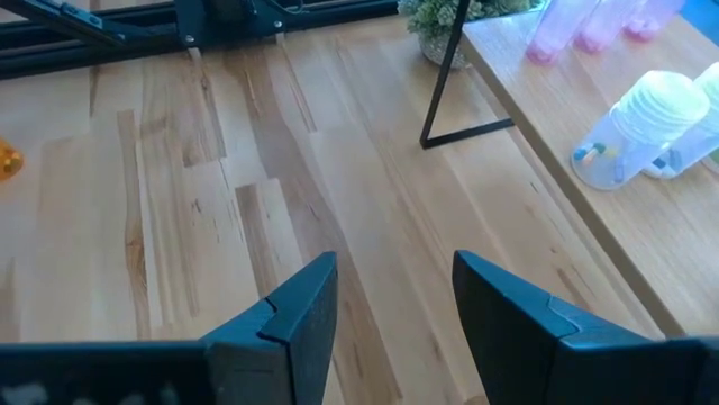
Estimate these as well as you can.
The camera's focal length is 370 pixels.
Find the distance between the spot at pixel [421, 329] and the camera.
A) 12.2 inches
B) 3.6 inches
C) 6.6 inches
A)
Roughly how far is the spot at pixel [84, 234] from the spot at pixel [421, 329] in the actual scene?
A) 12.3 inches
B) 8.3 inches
A)
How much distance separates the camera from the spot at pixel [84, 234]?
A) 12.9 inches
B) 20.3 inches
A)
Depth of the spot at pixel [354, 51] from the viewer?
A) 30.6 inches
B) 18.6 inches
B)
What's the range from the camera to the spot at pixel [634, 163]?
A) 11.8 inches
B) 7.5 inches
B)
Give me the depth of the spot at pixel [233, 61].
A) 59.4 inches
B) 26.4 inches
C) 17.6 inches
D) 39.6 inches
C)
